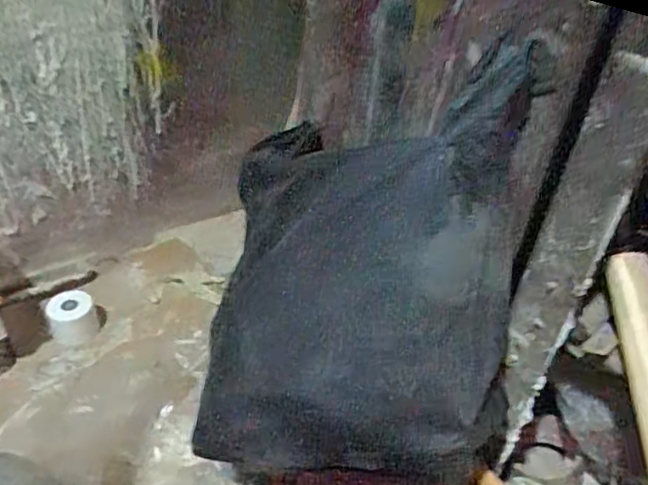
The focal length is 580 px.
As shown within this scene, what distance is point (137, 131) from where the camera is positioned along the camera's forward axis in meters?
0.958

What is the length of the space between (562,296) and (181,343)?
516mm

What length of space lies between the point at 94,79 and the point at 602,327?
2.399 ft

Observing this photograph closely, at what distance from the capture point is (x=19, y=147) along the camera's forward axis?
861 mm

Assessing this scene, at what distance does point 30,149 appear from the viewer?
2.850 feet

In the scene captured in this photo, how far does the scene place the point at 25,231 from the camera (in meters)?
0.919

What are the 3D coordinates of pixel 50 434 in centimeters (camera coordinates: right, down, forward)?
(-31.9, 22.5, 69.7)

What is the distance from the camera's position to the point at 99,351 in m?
0.854

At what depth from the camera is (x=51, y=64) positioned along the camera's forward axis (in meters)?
0.815

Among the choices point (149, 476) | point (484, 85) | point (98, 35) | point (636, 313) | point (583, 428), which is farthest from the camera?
point (98, 35)

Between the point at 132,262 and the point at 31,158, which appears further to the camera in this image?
the point at 132,262

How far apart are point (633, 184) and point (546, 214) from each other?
0.082 meters

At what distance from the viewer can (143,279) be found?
3.172 ft

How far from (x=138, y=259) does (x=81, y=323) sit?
0.171m

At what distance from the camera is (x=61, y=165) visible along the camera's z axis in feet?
2.954

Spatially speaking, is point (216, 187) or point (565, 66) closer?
point (565, 66)

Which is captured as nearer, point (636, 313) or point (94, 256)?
point (636, 313)

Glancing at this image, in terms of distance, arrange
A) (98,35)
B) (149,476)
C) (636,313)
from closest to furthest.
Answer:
(636,313) < (149,476) < (98,35)

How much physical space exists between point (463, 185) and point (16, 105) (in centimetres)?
65.9

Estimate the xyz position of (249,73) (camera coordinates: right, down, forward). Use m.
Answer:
(-0.106, -0.243, 0.840)

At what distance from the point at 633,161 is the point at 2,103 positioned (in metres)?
0.786

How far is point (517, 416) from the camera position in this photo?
0.531 meters

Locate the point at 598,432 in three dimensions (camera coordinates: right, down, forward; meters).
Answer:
(0.287, 0.199, 0.594)
